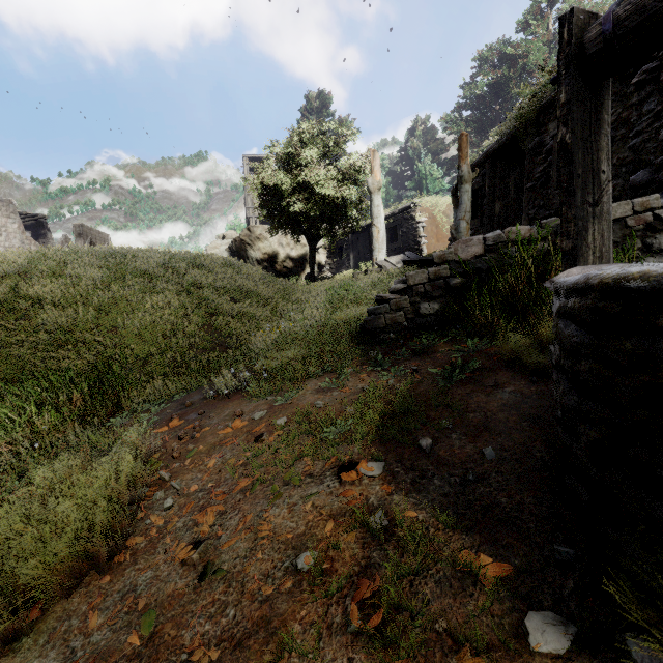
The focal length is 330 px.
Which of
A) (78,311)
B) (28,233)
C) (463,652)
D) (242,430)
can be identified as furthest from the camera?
(28,233)

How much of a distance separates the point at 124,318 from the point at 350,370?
12.8 ft

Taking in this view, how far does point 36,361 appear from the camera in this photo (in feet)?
15.0

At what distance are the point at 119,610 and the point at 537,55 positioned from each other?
27.7 m

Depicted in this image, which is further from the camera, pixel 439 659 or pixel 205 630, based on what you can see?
pixel 205 630

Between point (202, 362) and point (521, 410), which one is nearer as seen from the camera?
point (521, 410)

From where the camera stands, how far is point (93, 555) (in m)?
1.53

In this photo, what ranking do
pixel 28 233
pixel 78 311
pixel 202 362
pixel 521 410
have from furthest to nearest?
pixel 28 233 > pixel 78 311 > pixel 202 362 > pixel 521 410

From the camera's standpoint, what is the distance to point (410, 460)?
168cm

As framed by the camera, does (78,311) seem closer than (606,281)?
No

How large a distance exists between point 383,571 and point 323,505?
1.45 feet

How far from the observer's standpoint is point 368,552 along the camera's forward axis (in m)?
1.26

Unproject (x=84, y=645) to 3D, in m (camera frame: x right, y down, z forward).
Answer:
(-0.91, 1.15, 1.22)

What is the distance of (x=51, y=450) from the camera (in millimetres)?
3139

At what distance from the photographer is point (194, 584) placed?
133 centimetres

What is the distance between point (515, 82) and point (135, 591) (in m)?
30.2

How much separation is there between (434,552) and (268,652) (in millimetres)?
621

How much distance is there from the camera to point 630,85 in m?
3.77

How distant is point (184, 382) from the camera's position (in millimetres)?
4207

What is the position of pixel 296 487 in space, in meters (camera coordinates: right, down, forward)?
(-0.18, 0.81, 1.72)

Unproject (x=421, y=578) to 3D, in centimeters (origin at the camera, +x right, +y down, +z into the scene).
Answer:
(30, 83, 112)

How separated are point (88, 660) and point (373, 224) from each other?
13790mm

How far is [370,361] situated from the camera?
302 cm
